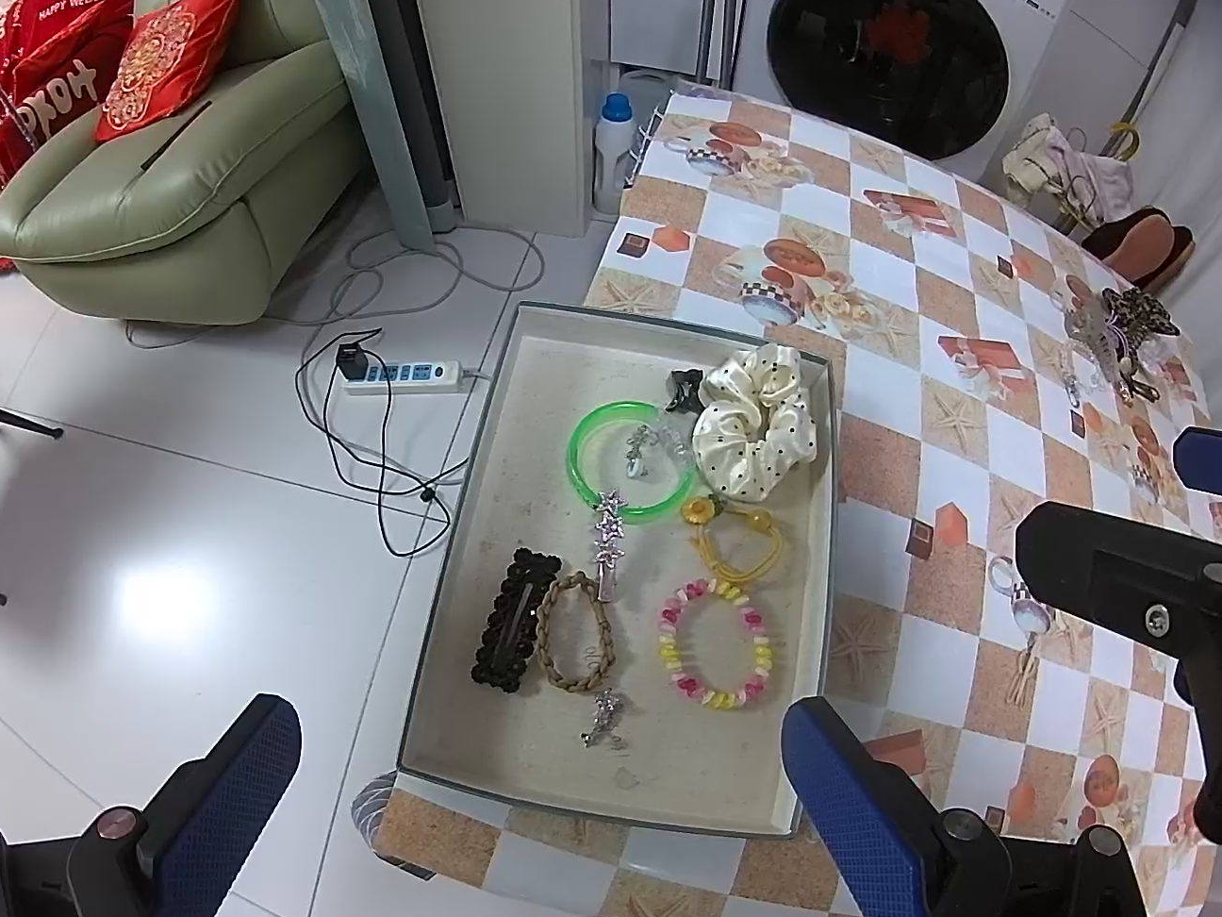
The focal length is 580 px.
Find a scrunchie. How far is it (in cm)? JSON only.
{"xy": [756, 426], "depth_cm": 33.4}
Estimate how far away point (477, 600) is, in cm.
32.8
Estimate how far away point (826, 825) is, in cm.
8.4
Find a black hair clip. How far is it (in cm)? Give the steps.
Position in the image: (504, 647)
Edges: (493, 686), (537, 553)
Size in the image = sqrt((537 - 493)**2 + (686 - 553)**2) = 140 px
Physical size ~ 7.8 cm
Depth = focal length * physical size / size in the image = 580 * 7.8 / 140 = 32.3 cm
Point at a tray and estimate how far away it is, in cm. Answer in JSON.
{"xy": [693, 767], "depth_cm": 29.1}
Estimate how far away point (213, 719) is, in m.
0.869
